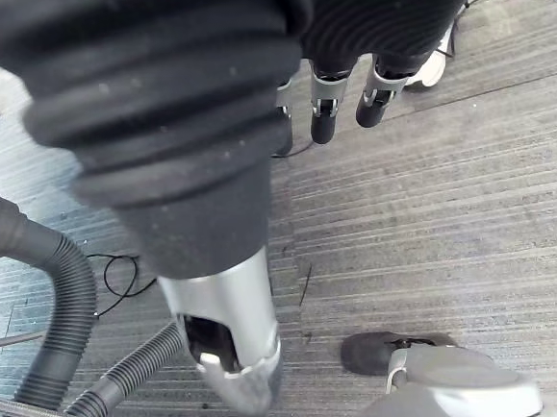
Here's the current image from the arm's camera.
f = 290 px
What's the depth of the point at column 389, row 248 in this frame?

Looks like 22.1 inches.

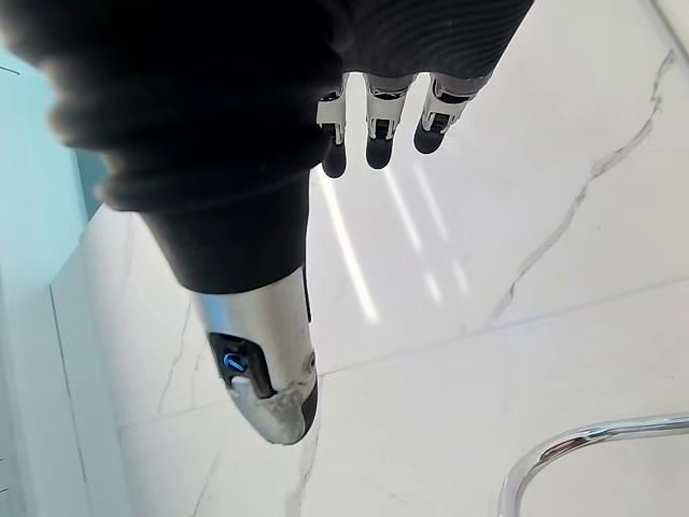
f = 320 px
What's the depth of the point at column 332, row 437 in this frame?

Looks like 28.2 inches.

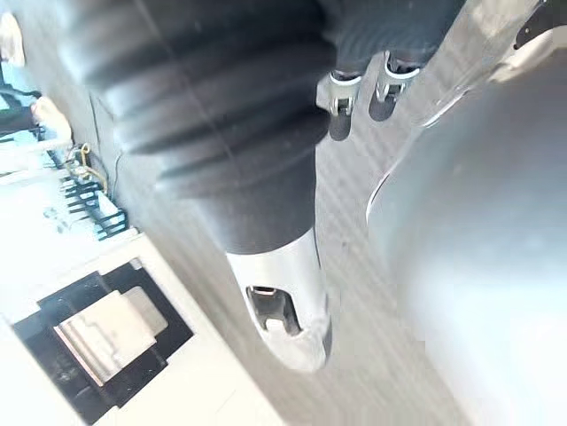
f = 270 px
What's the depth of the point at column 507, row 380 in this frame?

Looks like 4.7 inches.

